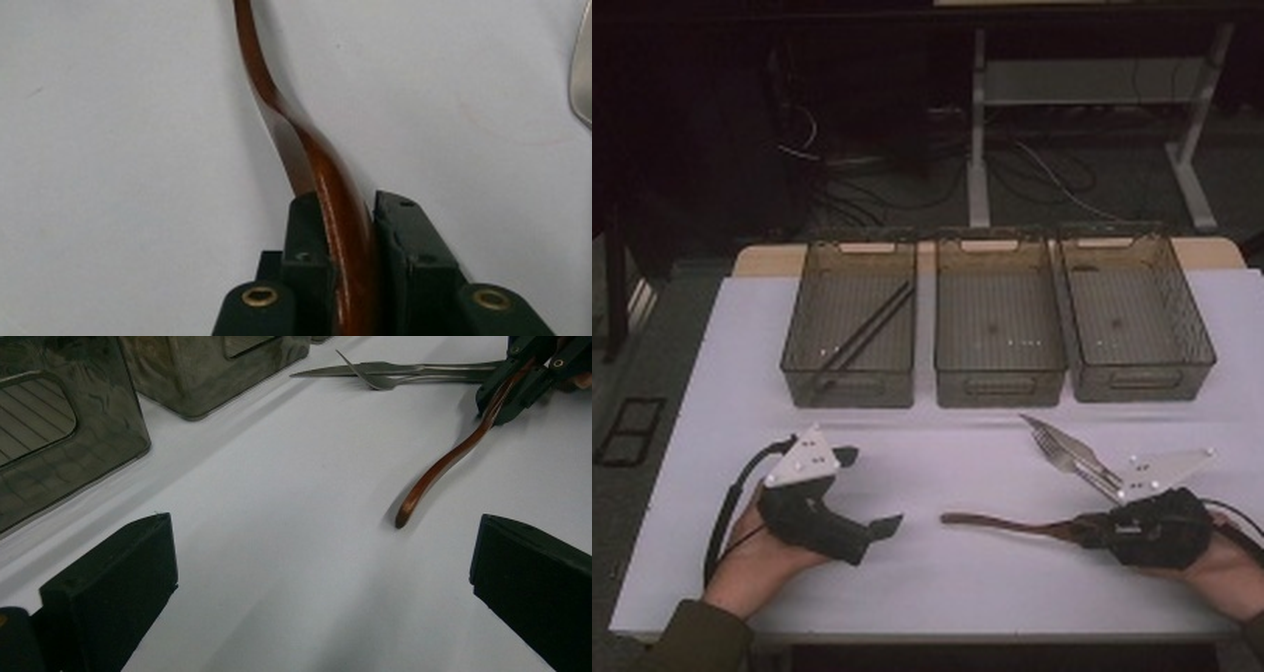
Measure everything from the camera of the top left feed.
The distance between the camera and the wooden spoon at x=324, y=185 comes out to 0.088m.
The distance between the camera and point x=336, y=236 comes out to 0.081m.
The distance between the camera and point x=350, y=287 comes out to 0.075m.
